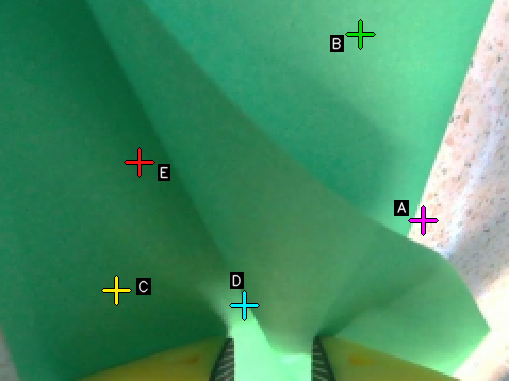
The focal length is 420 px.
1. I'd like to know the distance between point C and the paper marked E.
about 0.9 inches
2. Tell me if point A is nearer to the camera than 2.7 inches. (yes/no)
no
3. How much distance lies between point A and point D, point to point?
about 2.5 inches
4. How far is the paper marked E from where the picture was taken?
about 2.4 inches
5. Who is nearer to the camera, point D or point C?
point C
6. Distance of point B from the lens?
about 2.9 inches
